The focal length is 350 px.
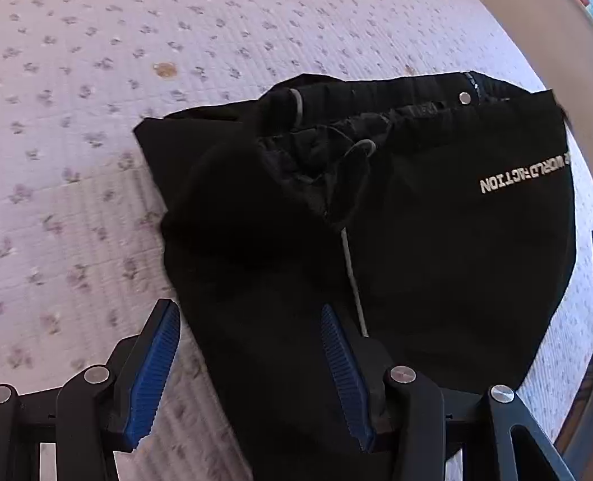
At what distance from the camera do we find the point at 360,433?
7.0 centimetres

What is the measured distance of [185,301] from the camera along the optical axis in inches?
7.79

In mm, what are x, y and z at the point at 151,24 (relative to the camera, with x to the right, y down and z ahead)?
(-133, -205, 260)

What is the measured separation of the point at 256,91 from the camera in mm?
289

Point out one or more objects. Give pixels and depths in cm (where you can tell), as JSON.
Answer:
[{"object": "floral quilted bed", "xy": [37, 59], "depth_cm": 19.9}, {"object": "black jacket", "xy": [401, 227]}]

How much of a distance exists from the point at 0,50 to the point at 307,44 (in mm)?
315

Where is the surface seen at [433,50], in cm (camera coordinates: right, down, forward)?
(23.8, -30.6, 48.0)

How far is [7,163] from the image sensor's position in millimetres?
173

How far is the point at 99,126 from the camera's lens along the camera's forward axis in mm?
215

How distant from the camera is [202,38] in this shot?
11.04 inches

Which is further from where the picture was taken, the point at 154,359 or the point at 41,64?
the point at 41,64

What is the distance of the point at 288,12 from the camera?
1.136ft

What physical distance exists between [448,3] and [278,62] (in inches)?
28.46

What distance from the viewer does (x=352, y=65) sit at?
357 millimetres

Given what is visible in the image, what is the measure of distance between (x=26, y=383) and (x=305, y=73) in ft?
1.142

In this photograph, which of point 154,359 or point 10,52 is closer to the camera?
point 154,359

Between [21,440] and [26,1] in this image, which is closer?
[21,440]

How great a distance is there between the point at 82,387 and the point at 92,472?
0.081 feet
